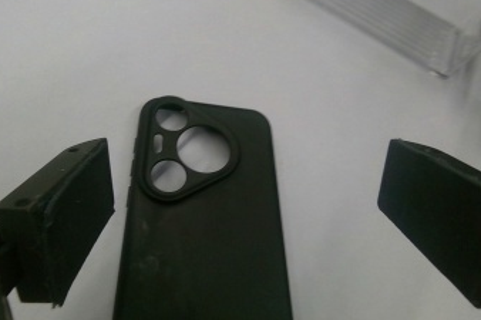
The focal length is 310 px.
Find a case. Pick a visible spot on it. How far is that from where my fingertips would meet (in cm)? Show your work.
Where the fingertips would meet: pixel (241, 155), depth ≈ 11.2 cm
Case: pixel (204, 221), depth ≈ 14.7 cm
Ahead = object depth - fingertip depth = 14.7 - 11.2 = 3.5 cm
Right of the fingertips ≈ -1.4 cm
Down from the fingertips ≈ 3.2 cm
Total distance = √(ahead² + right² + down²) = √(3.5² + (-1.4)² + 3.2²) = 4.9 cm
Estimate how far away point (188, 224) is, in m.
0.145
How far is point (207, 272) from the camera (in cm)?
13.6
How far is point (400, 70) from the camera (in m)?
0.257
